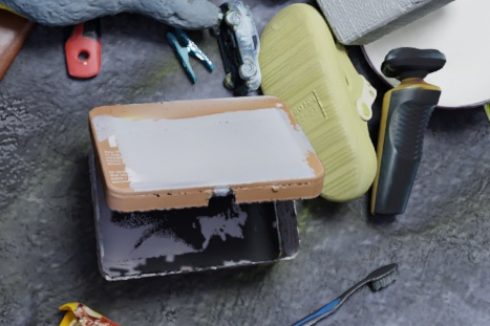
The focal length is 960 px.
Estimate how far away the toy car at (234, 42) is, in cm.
91.5
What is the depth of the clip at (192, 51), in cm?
92.1
